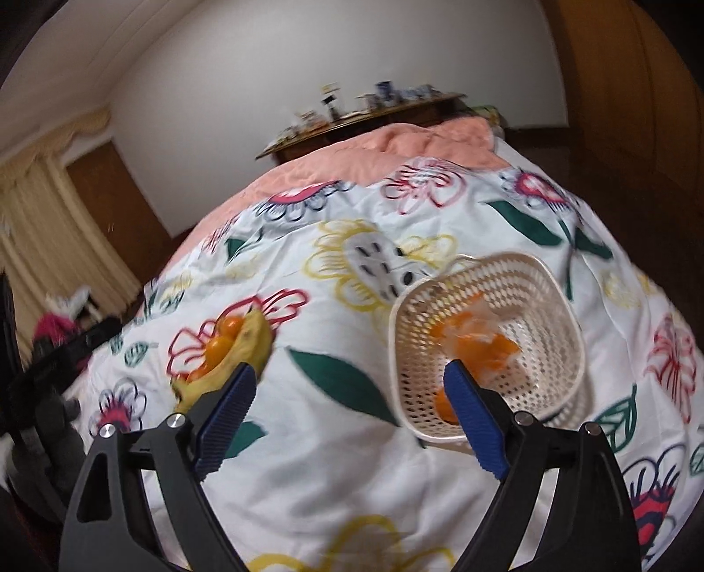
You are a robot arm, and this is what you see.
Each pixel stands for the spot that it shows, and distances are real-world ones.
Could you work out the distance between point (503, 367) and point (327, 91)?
about 115.4 in
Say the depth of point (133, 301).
about 106.6 in
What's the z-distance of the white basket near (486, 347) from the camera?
about 8.6 in
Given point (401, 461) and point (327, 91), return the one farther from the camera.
point (327, 91)
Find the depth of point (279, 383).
about 7.5 in
